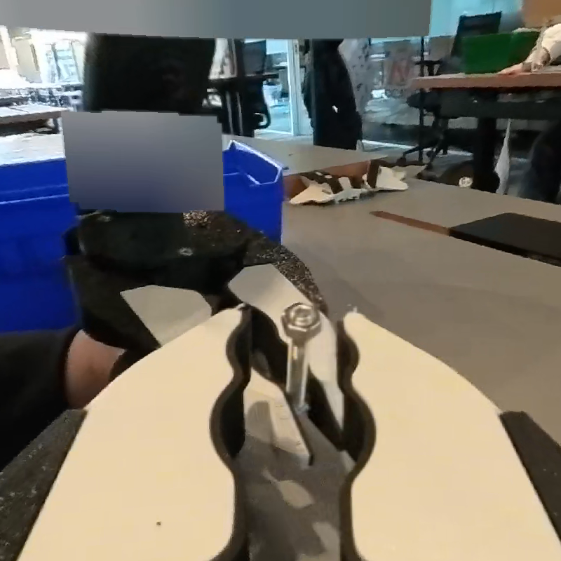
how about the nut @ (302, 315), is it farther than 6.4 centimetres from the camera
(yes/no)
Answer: yes
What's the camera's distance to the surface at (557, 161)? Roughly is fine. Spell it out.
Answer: two hundred twenty-seven centimetres
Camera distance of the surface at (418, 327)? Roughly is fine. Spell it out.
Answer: forty centimetres
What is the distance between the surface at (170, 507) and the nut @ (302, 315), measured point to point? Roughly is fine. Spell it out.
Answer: eight centimetres
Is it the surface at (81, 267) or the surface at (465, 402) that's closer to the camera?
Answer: the surface at (465, 402)
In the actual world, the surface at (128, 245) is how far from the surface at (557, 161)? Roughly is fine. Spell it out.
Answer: two hundred thirty-seven centimetres
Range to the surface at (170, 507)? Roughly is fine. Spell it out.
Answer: seven centimetres
